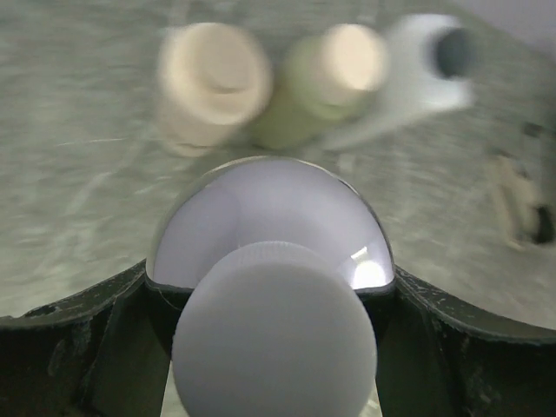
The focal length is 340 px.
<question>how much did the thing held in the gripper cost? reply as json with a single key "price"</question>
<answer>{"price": "can't tell from the photo"}</answer>
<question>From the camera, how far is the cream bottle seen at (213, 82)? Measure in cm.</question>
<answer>The depth is 20.1 centimetres.</answer>
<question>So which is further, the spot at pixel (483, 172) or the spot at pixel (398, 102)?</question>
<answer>The spot at pixel (483, 172) is the more distant one.</answer>
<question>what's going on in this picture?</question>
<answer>a dark gripper is holding a pale container with a rounded top over a grey surface, with a few blurry bottles standing further back.</answer>
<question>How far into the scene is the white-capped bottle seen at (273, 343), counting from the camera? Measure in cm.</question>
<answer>Approximately 7.5 centimetres.</answer>
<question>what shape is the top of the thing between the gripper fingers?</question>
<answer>round, like a disc</answer>
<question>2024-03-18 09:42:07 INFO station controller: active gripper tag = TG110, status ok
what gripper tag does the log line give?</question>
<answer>TG110</answer>
